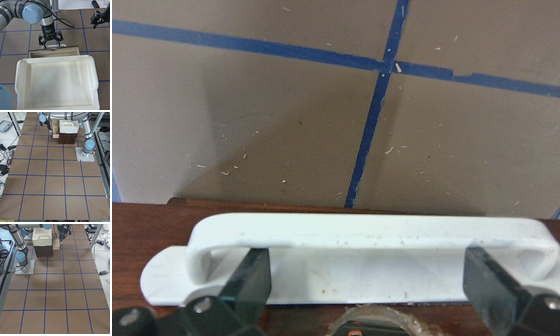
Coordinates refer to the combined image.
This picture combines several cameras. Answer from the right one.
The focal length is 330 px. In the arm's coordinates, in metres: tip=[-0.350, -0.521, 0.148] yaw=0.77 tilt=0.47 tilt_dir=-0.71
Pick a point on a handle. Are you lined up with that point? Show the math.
Handle: at (371, 235)
Where the gripper would land: (349, 104)
Gap right in the picture ≈ 0.001 m
Gap up in the picture ≈ 0.023 m (measured parallel to the ground, though from here the point appears below the landing spot)
Picture right, in the arm's axes = (cos(yaw), sin(yaw)) = (cos(0.77), sin(0.77)) = (0.718, 0.696)
Picture up, in the arm's axes = (-sin(yaw), cos(yaw)) = (-0.696, 0.718)
Move = gap right × picture right + gap up × picture up = 0.001 × (0.718, 0.696) + 0.023 × (-0.696, 0.718) = (-0.015, 0.017) m
New position = tip + move = (-0.350, -0.521) + (-0.015, 0.017) = (-0.365, -0.504) m
Distance to move = √((-0.015)² + 0.017²) = 0.023 m
Lined up (within 0.02 m)? 0.023 ≥ 0.02, so no
